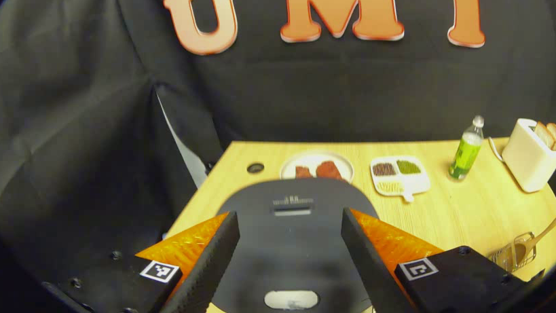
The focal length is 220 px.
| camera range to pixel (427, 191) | 47 cm |
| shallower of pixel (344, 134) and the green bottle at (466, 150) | The green bottle at (466, 150) |
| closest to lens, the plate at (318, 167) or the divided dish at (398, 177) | The divided dish |
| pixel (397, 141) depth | 69 cm |
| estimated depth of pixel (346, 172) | 60 cm |
